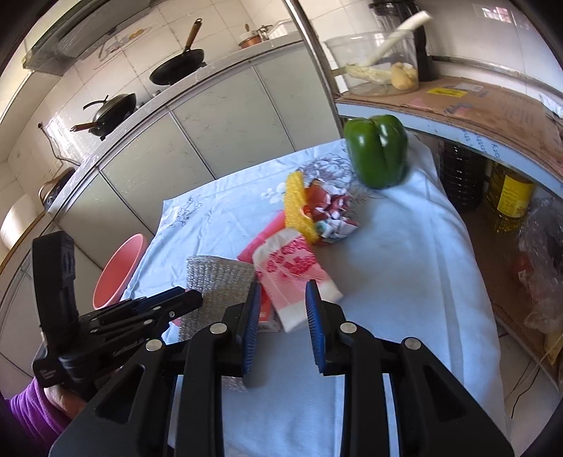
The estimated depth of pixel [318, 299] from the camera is 101 millimeters.
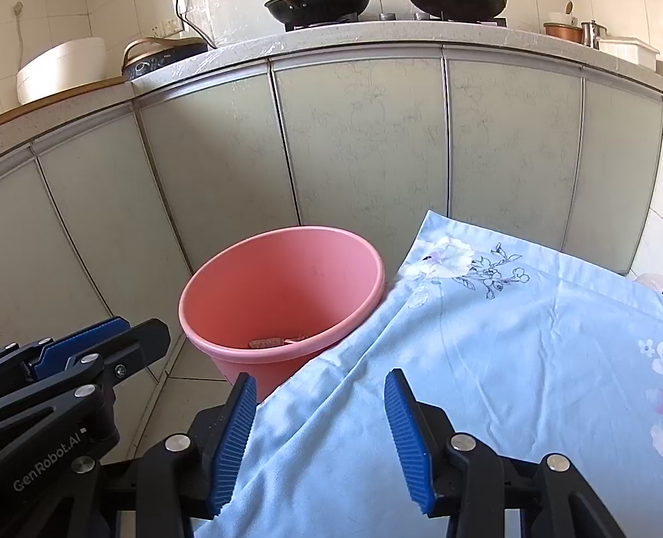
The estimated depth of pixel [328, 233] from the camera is 426 millimeters.
